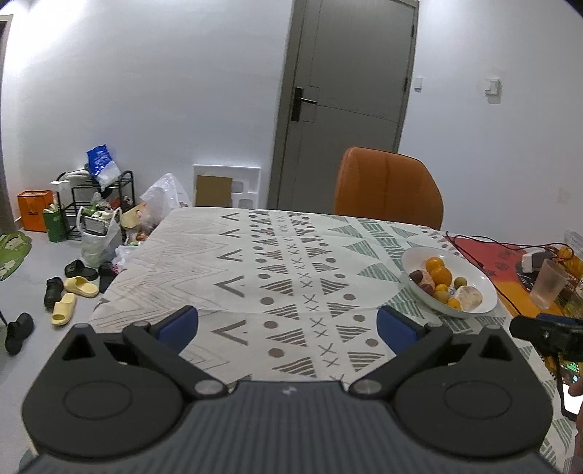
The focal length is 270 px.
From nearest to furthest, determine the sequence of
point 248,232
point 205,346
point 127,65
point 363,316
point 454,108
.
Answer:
point 205,346 → point 363,316 → point 248,232 → point 454,108 → point 127,65

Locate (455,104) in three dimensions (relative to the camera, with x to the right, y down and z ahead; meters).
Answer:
(0.897, -0.746, 1.111)

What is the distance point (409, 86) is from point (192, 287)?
191.9cm

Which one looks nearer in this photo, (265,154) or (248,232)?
(248,232)

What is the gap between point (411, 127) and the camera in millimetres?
1575

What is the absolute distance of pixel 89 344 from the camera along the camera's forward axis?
0.067 meters

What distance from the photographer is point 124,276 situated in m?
0.355

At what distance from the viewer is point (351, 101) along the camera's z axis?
158.5cm

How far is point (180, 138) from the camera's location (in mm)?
1589

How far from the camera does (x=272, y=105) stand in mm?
1560

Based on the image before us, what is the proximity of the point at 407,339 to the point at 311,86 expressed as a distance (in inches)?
69.44

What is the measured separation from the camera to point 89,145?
1.476 m

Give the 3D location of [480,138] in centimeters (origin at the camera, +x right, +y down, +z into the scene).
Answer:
(90.2, -49.5, 97.2)

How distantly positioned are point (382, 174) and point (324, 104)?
0.945 meters

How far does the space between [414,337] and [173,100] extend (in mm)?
1844

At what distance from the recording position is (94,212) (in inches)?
54.69

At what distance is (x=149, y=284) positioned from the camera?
35.0 centimetres

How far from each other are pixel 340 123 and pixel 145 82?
134.1 centimetres

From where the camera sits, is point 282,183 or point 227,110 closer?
point 227,110

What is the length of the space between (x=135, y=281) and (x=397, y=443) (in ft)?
1.296

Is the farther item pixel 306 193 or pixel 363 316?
pixel 306 193

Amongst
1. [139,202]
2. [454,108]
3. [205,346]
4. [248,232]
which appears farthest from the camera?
[139,202]

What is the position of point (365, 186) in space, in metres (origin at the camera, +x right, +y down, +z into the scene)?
(0.258, -0.193, 0.873)
